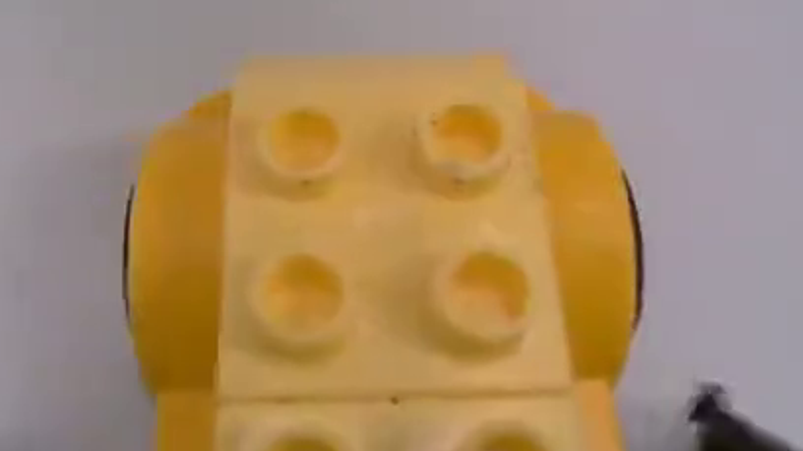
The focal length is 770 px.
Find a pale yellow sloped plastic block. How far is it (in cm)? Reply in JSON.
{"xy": [390, 272], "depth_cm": 7.1}
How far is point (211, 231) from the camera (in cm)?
8.4
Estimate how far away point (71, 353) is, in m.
0.11
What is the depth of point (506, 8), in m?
0.14
